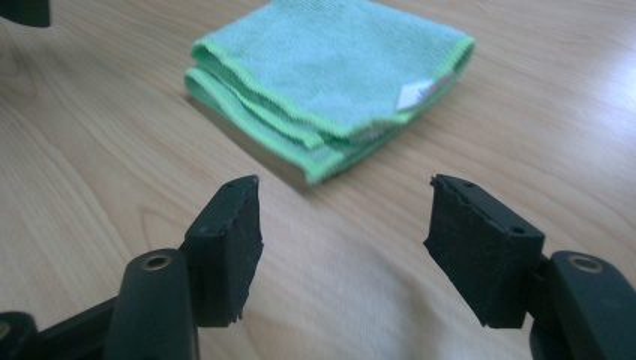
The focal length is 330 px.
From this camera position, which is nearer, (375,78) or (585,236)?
(585,236)

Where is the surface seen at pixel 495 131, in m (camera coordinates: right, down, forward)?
(0.095, -0.026, 0.172)

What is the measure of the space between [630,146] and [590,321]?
16.4 centimetres

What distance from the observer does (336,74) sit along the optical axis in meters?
0.179

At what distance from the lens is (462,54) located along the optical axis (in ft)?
0.572

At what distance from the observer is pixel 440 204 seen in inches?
3.61

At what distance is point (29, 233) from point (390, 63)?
193 millimetres

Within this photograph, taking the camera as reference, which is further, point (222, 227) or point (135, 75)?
point (135, 75)

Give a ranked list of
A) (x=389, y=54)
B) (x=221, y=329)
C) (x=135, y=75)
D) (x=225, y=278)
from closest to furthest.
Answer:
1. (x=225, y=278)
2. (x=221, y=329)
3. (x=389, y=54)
4. (x=135, y=75)

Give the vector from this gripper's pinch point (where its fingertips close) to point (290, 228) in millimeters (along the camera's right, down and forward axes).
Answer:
(-20, 12, 27)

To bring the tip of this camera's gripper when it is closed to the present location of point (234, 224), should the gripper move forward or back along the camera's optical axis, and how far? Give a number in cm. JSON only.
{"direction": "back", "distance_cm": 3.9}

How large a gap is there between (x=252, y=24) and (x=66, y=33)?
0.186 metres

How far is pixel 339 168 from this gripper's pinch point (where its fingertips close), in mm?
40

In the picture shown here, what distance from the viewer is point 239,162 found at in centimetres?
16.6

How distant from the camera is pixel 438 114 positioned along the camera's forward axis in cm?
18.2

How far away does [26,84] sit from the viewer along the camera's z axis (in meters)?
0.223

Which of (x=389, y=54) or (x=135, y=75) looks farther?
(x=135, y=75)

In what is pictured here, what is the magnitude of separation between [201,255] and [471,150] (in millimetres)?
144

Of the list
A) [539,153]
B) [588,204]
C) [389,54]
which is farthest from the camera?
[389,54]

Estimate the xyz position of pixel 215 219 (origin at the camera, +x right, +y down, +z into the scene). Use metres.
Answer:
(-0.022, 0.009, 0.071)

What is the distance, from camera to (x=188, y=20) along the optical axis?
277 mm

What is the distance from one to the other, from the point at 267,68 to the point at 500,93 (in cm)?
13.7

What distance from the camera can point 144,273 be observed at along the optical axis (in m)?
0.058

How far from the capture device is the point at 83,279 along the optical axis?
0.421 feet

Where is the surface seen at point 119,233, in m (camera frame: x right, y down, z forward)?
(-0.086, 0.023, 0.141)

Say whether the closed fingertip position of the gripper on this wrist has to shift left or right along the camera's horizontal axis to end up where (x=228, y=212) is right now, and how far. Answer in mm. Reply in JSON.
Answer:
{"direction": "left", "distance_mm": 29}

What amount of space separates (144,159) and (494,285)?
0.547ft
